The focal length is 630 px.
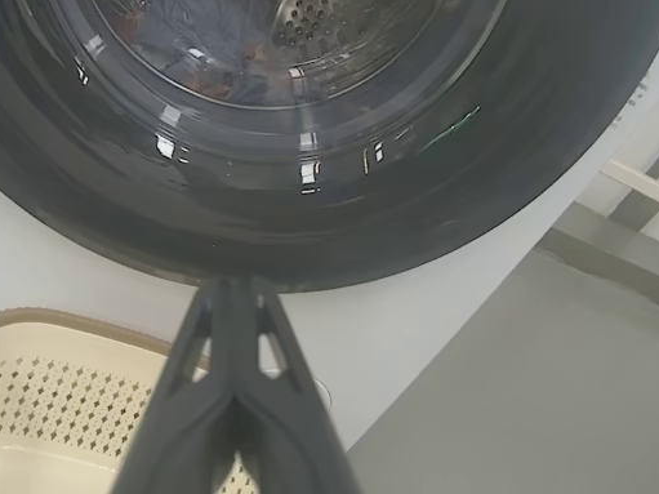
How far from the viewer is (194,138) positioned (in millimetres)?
451

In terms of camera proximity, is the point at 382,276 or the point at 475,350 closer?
the point at 382,276

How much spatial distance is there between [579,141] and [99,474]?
48.7 centimetres

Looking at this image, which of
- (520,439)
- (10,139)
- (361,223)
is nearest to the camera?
(10,139)

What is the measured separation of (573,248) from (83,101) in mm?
1413

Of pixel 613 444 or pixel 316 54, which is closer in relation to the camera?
pixel 316 54

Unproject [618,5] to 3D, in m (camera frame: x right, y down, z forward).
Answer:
(0.173, -0.145, 0.393)

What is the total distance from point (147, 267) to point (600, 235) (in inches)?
56.66

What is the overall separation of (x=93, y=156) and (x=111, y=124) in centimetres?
2.5

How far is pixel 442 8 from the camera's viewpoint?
430 millimetres

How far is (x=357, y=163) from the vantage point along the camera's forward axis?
1.534 ft

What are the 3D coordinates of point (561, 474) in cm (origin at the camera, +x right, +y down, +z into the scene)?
(32.3, 31.9, 93.5)

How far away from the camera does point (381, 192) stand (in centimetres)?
46.5

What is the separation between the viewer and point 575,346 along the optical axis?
1.285 metres

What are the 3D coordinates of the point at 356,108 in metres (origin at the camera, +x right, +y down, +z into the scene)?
(0.020, -0.102, 0.472)

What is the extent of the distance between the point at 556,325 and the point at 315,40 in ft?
3.360

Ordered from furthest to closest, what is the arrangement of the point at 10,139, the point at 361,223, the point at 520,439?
the point at 520,439, the point at 361,223, the point at 10,139

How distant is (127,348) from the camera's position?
0.523 metres

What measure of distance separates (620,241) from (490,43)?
4.679 feet

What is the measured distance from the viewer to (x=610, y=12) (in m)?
0.396

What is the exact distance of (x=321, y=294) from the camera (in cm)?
54.8

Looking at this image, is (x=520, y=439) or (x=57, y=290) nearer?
(x=57, y=290)

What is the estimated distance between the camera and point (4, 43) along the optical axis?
1.199 ft
